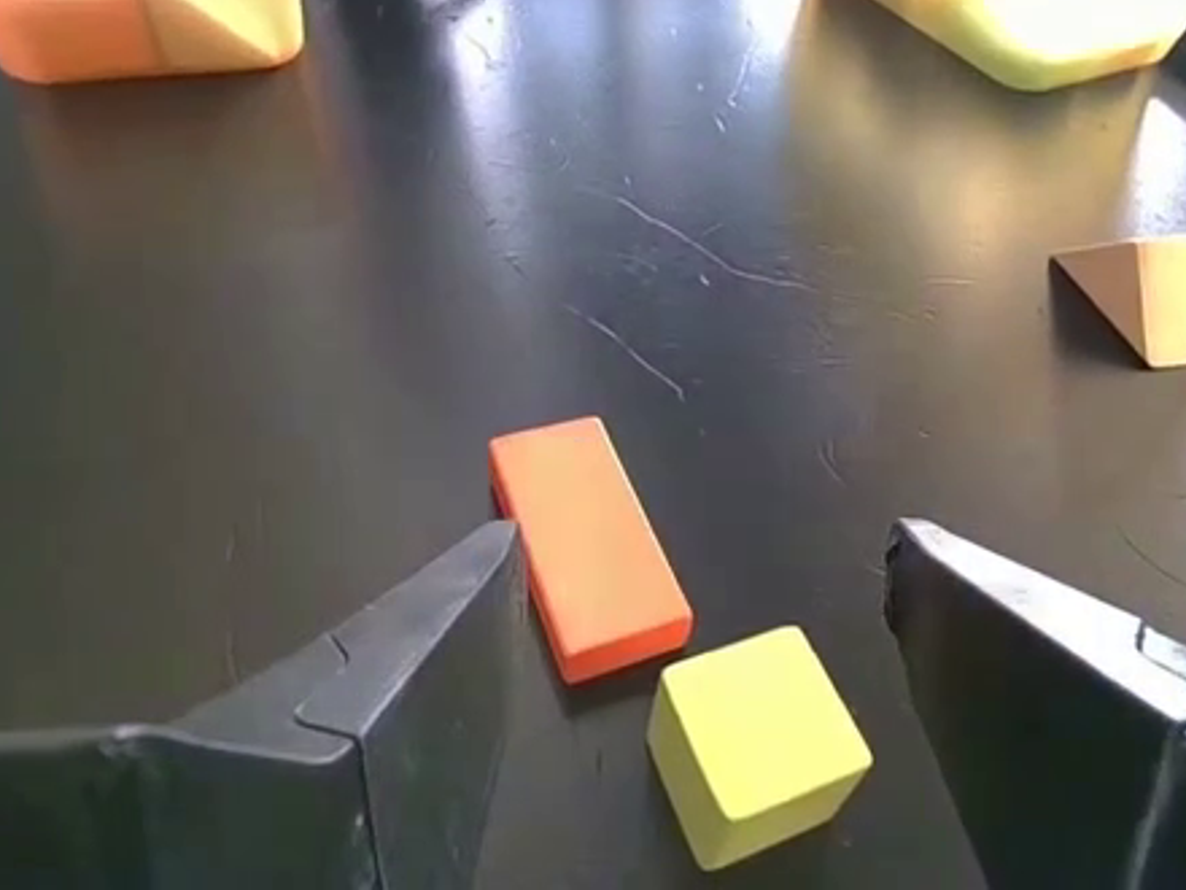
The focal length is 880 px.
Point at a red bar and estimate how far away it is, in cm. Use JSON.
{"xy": [594, 546], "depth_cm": 19.8}
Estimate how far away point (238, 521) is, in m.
0.21
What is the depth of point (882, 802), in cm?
18.0
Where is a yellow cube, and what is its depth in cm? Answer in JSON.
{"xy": [758, 740], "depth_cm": 15.4}
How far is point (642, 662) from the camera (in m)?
0.20
